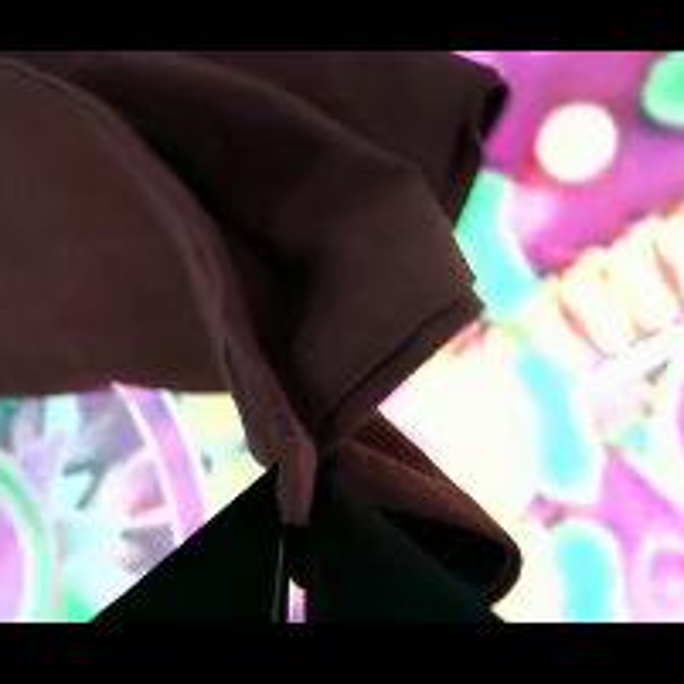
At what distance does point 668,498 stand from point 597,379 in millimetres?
41

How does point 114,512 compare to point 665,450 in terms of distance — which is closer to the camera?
point 665,450

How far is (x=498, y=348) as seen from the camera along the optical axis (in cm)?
26.7

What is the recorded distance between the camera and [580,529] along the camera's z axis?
0.252 meters

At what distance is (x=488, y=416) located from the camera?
267 mm

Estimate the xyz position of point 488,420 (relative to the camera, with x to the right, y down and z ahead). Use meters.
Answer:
(0.049, 0.027, 0.267)

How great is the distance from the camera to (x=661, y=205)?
0.246m

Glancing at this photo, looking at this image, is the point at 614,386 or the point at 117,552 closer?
the point at 614,386

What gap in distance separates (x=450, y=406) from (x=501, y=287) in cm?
4.4

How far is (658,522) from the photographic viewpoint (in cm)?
24.1

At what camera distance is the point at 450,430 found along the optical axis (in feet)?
0.895

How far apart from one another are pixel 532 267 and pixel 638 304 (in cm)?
3.5

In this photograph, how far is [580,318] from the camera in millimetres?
255

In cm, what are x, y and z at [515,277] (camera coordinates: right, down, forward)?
(5.8, -2.1, 26.5)

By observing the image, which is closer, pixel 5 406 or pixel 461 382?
pixel 461 382

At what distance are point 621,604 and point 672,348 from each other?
8.0 centimetres

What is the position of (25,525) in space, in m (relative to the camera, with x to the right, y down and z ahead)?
(-0.155, 0.090, 0.371)

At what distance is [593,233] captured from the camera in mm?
255

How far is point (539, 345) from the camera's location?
0.854ft

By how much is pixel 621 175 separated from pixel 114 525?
251 millimetres

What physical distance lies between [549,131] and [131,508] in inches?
9.03
